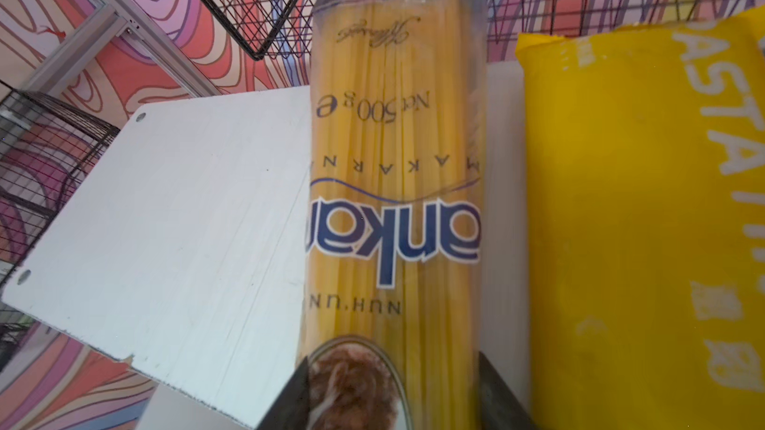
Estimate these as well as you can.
Suppose the yellow PASTA TIME packet at [663, 226] was the goal and the gripper had been traveling to the right as the camera sees it. Has it overshot or stopped short?
a. overshot b. stopped short
Answer: b. stopped short
From the camera's view, to sweep the yellow PASTA TIME packet at [663, 226] away from the gripper, do you sweep to the left?
a. yes b. no
Answer: b. no
